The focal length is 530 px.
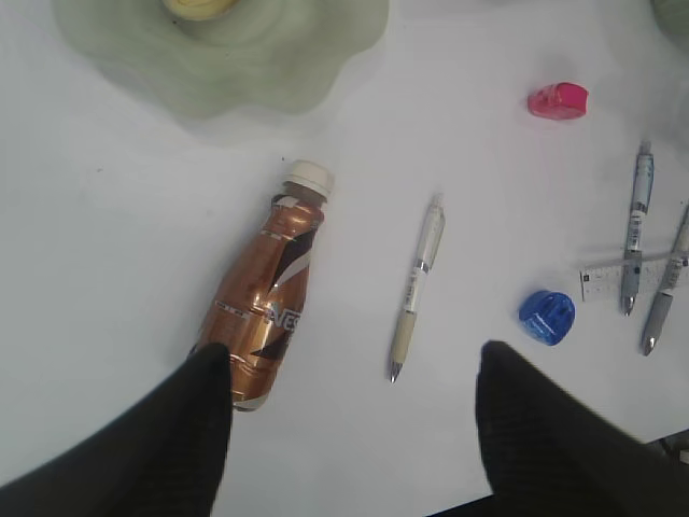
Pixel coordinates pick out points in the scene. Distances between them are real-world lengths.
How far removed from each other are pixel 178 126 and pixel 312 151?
96 millimetres

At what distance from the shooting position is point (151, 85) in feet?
1.199

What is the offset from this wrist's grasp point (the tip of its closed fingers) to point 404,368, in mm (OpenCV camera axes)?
(43, 67, 288)

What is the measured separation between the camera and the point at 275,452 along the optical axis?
1.264 feet

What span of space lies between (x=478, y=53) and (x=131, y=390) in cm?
36.0

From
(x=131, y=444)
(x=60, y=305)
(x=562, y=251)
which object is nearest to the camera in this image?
(x=131, y=444)

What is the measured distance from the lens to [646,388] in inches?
18.12

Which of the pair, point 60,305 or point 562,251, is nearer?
point 60,305

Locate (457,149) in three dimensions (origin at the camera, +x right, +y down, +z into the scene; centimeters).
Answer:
(8.8, -7.3, 41.9)

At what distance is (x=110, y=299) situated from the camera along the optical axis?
359mm

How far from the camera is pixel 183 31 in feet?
1.214

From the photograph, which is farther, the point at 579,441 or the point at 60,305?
the point at 60,305

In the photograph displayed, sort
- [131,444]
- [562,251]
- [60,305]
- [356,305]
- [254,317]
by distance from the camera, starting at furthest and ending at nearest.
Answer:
[562,251] → [356,305] → [60,305] → [254,317] → [131,444]

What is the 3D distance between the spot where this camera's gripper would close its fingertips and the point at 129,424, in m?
0.051

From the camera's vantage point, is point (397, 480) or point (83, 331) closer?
point (83, 331)

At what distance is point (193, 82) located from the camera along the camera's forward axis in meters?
0.370

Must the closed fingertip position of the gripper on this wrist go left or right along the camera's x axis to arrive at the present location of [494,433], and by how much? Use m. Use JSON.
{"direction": "right", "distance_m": 0.028}

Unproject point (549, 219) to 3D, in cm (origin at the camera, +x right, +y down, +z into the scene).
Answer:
(16.8, -1.8, 43.8)

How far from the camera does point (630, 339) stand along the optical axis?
456mm

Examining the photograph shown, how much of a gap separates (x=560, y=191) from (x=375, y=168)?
0.160 m

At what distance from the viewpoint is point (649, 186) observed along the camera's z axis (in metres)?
0.452

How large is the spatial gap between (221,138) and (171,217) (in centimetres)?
6.5

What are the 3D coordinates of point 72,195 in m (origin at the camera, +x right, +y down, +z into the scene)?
(-0.181, -0.030, 0.354)

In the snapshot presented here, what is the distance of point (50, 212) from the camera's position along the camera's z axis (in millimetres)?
351

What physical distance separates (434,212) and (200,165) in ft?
0.579

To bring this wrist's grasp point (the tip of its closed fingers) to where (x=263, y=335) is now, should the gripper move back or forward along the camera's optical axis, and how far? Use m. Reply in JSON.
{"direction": "forward", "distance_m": 0.207}

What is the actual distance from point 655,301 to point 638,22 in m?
0.240
